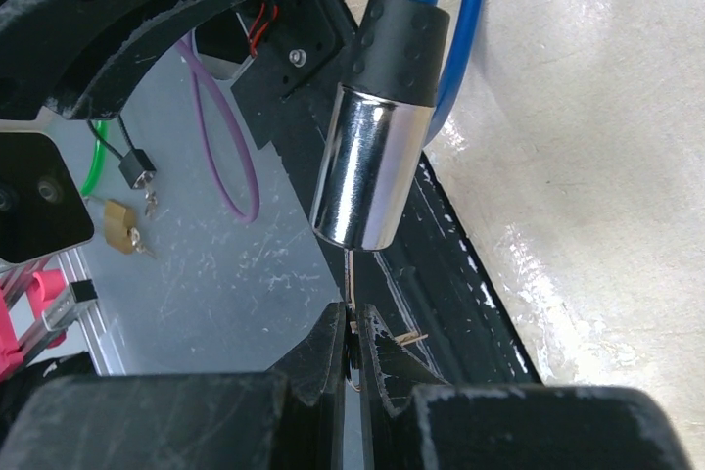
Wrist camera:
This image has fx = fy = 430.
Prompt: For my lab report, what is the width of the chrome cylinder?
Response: Somewhere near 2.3 centimetres.

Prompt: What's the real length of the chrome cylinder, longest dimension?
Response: around 3.8 centimetres

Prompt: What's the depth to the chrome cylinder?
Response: The camera is 9.9 centimetres from the chrome cylinder.

